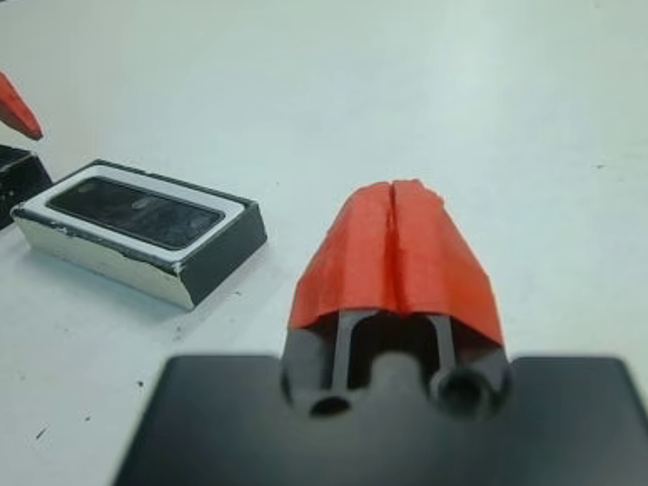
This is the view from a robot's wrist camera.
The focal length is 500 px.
Where in the image do you see any box, and how far from the camera (in cm)? Write None for anything that's not in the picture. Answer: (141, 234), 21 cm
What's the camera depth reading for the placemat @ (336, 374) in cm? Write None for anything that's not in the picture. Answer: None
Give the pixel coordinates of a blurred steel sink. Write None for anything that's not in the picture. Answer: None
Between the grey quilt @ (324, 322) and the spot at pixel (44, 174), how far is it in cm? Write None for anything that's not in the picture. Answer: None
